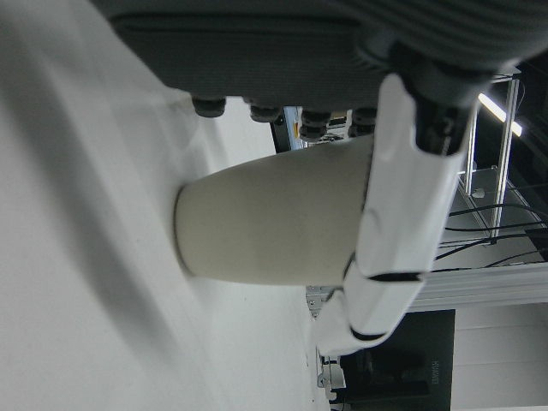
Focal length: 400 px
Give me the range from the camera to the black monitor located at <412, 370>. approximately 1143 millimeters
